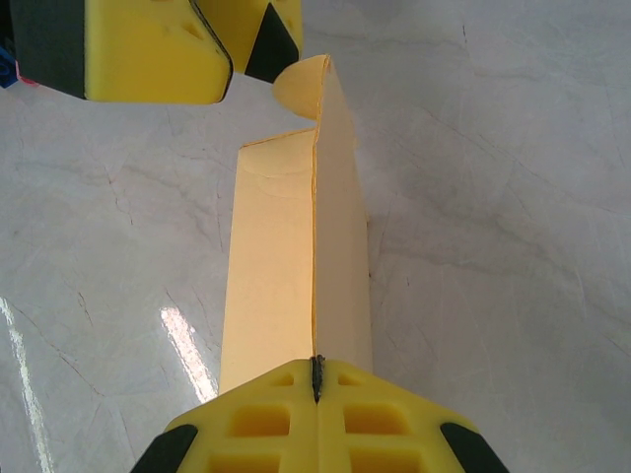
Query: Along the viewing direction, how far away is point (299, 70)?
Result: The range from the camera to point (299, 70) is 13.5 cm.
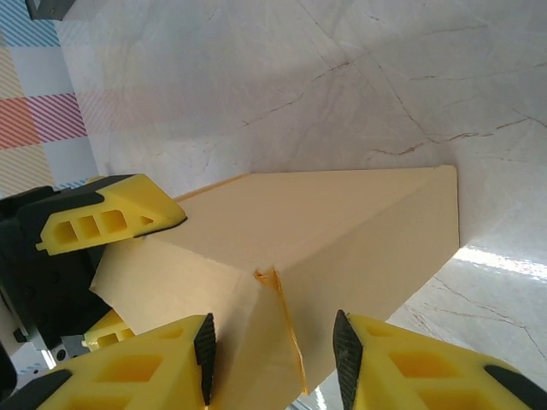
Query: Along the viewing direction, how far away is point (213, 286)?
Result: The range from the camera to point (213, 286) is 10.4 cm.
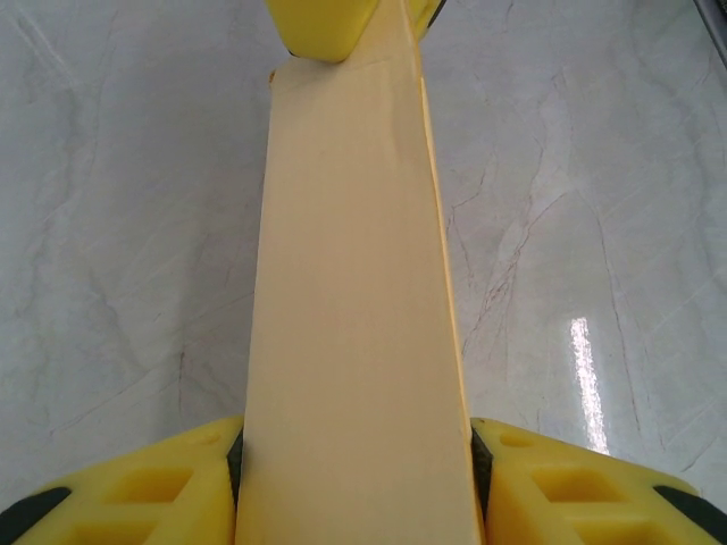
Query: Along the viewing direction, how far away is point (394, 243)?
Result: The range from the camera to point (394, 243) is 8.4 cm.
